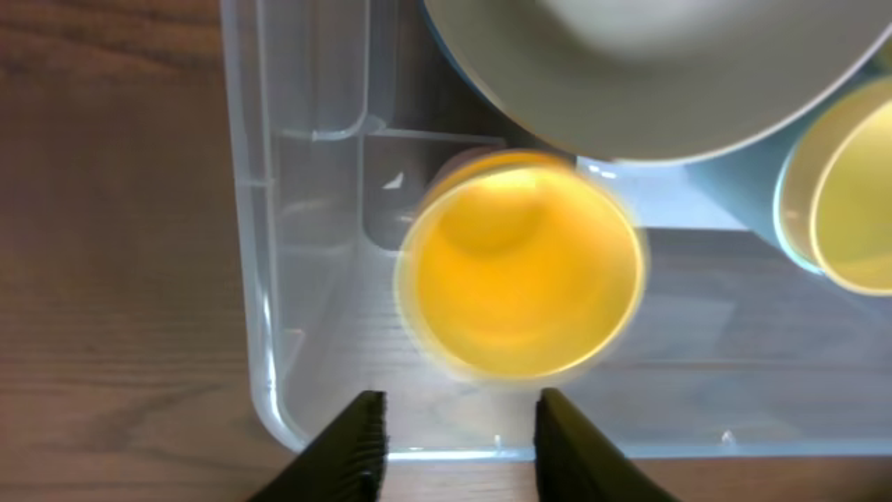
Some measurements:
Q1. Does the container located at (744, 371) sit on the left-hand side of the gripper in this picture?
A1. no

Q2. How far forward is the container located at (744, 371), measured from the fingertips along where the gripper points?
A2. 0.176 m

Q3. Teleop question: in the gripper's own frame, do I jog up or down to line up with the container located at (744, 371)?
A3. down

